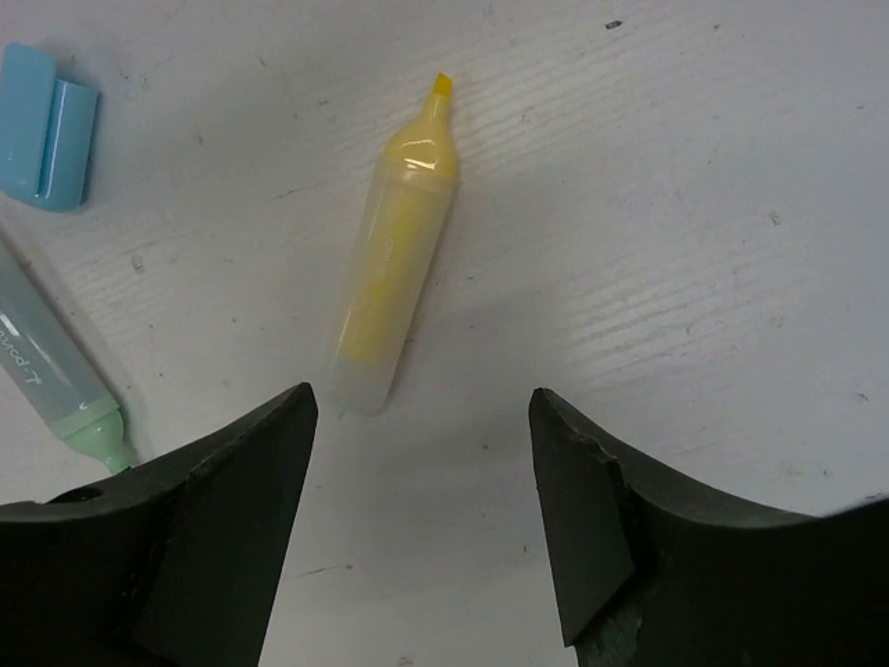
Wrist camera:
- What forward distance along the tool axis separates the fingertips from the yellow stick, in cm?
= 3.6
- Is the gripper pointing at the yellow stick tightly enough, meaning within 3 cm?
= Yes
